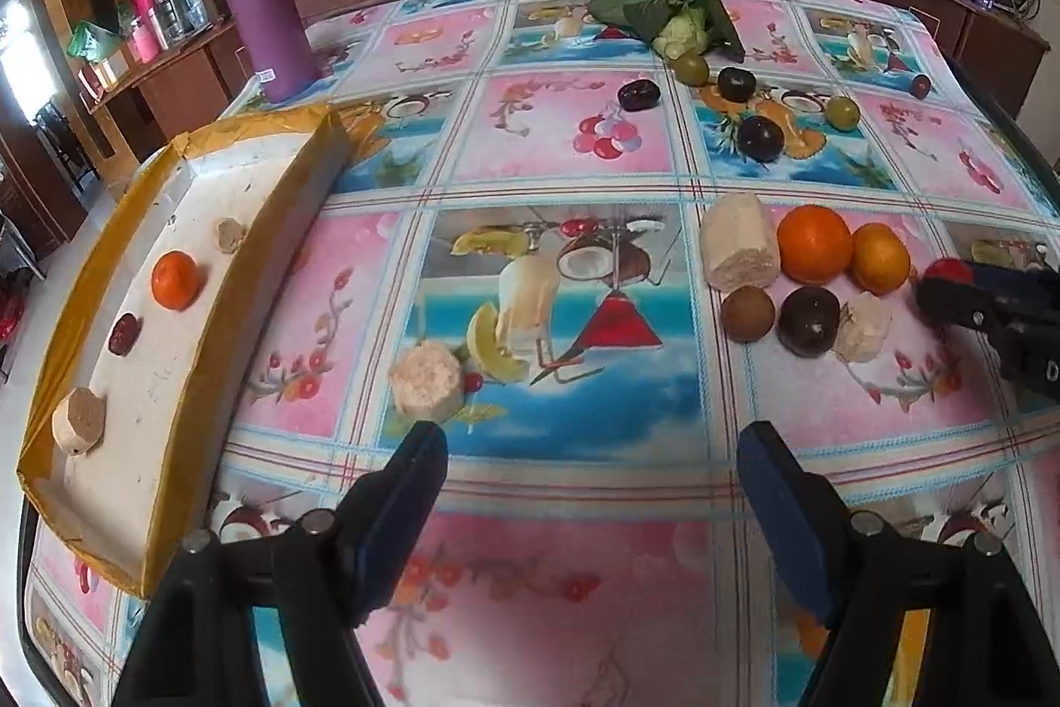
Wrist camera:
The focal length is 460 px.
(1) Could you tell me how far apart the small round brown fruit at (746, 313) and the beige chunk at (737, 238) really are? Roughly is fine.
Solution: 30 mm
(2) the depth at the big bright orange fruit at (813, 235)? Roughly is fine.
Solution: 175 mm
(3) What depth would a depth sensor at the camera report for the small round brown fruit at (746, 313)? Roughly is fine.
Solution: 167 mm
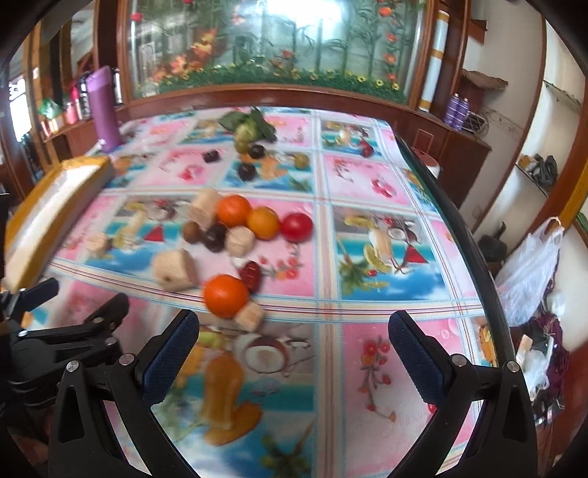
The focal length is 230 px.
(4) the depth at the red tomato at (297, 224)? Roughly is fine.
Solution: 212 mm
